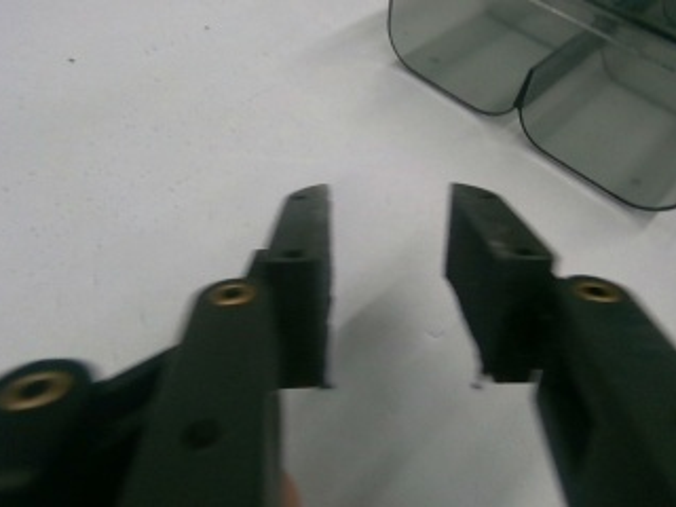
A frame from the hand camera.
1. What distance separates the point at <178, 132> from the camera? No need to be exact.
Roughly 0.15 meters.
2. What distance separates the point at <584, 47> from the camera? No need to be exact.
Roughly 0.16 meters.
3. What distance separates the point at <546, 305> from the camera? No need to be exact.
Roughly 0.08 meters.
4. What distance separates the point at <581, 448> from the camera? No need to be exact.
Roughly 0.06 meters.
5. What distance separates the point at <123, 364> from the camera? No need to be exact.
Roughly 0.11 meters.
